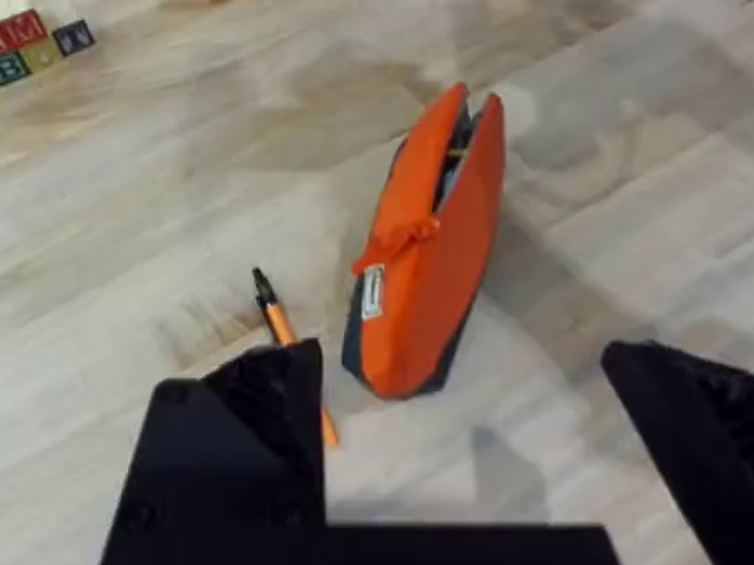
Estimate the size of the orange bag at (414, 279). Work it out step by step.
True size: about 21.3 cm
Edges: (375, 392), (471, 118)
Size in pixels = sqrt((471 - 375)^2 + (392 - 118)^2) = 290 px
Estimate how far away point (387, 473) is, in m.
0.42
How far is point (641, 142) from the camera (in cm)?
51.8
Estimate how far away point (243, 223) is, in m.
0.48
